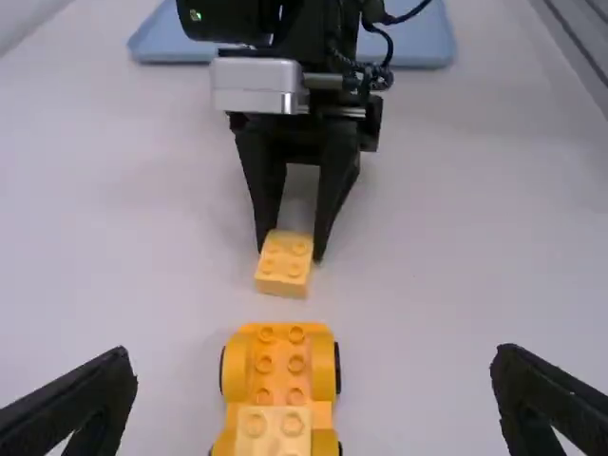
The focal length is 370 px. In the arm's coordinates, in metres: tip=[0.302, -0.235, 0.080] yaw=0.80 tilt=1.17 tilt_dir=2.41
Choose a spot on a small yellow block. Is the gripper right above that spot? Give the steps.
Small yellow block: at (286, 256)
Where the gripper would land: (331, 439)
Error right in the image: about -0.025 m
Error up in the image: about 0.105 m
Image right, in the arm's axes = (cos(yaw), sin(yaw)) = (cos(0.80), sin(0.80)) = (0.697, 0.717)
Image up, in the arm's axes = (-sin(yaw), cos(yaw)) = (-0.717, 0.697)
Move = error right * image right + error up * image up = -0.025 * (0.697, 0.717) + 0.105 * (-0.717, 0.697) = (-0.093, 0.055) m
New position = tip + move = (0.302, -0.235) + (-0.093, 0.055) = (0.209, -0.180) m
Distance to move = sqrt((-0.093)^2 + 0.055^2) = 0.108 m
Lined up (within 0.02 m)? 0.108 >= 0.02, so no
